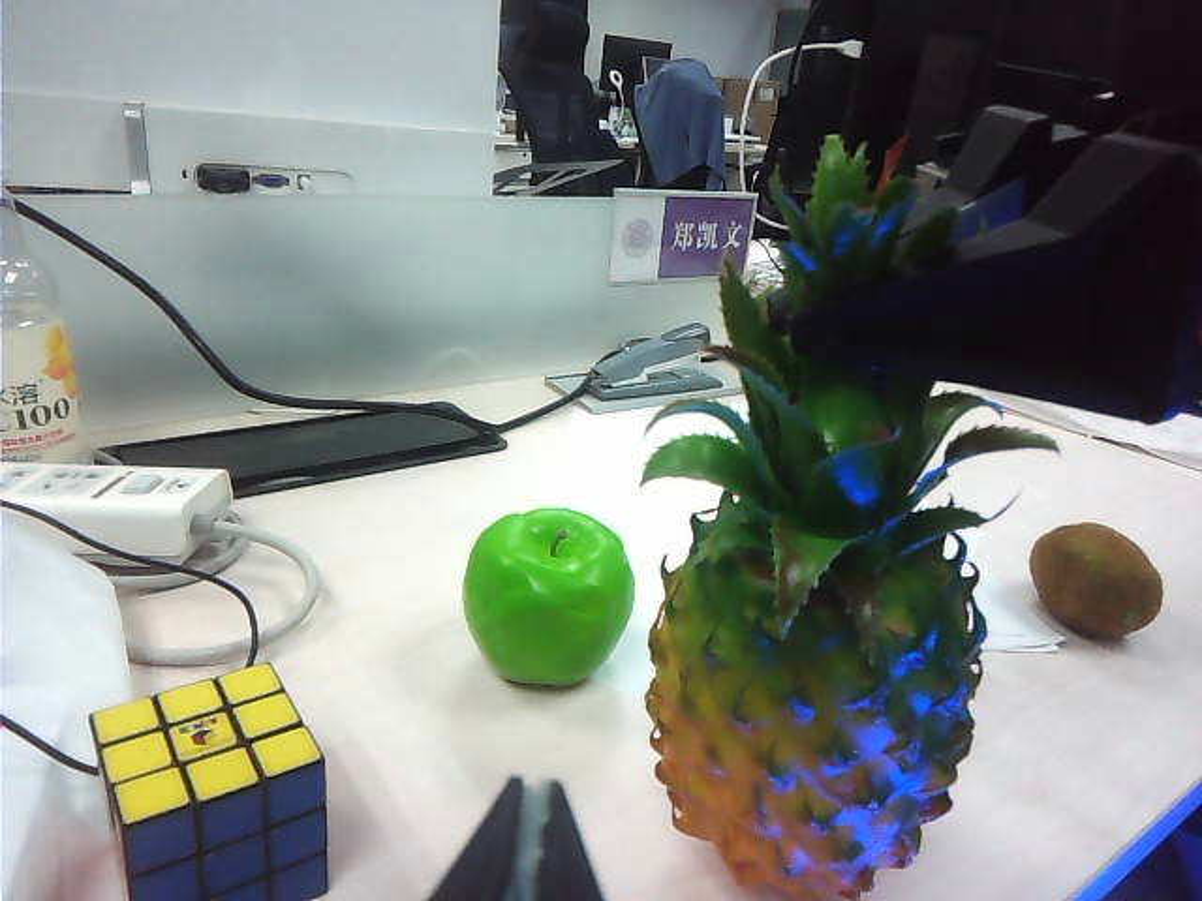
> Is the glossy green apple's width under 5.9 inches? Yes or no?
yes
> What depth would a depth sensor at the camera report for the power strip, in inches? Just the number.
17.0
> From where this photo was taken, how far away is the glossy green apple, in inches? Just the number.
14.4
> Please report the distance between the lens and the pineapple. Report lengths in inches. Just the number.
9.2
